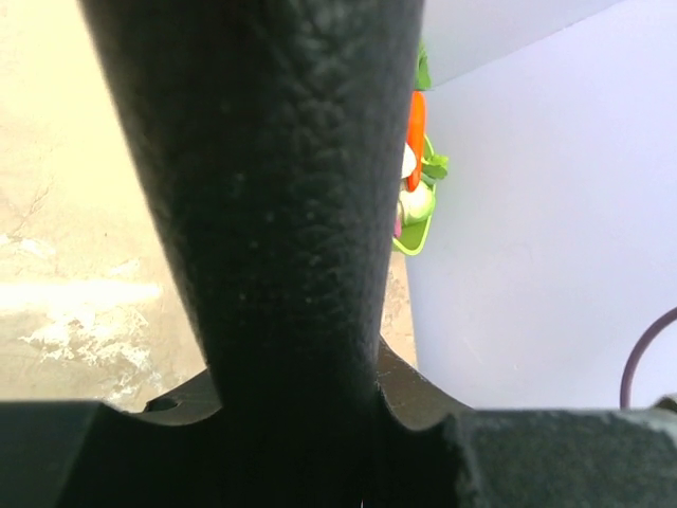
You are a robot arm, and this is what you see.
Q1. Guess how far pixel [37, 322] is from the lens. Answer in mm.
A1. 342 millimeters

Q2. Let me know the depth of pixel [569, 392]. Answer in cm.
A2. 68.8 centimeters

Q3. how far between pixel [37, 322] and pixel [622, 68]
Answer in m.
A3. 0.854 meters

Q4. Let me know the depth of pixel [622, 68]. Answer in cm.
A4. 65.9 centimeters

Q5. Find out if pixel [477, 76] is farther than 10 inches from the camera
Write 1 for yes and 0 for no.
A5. 1

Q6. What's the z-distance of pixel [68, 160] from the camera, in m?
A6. 0.379 meters

